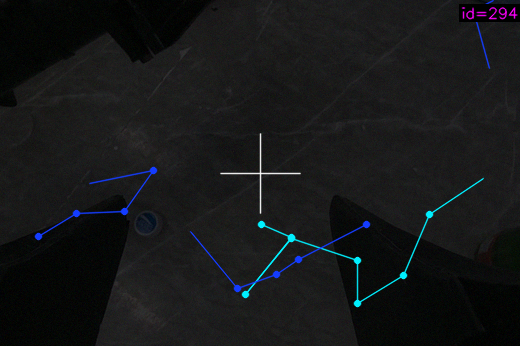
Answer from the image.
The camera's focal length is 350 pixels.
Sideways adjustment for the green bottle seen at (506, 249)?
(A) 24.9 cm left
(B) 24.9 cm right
B
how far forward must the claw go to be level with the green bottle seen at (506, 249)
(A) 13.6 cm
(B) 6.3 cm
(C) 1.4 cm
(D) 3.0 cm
B
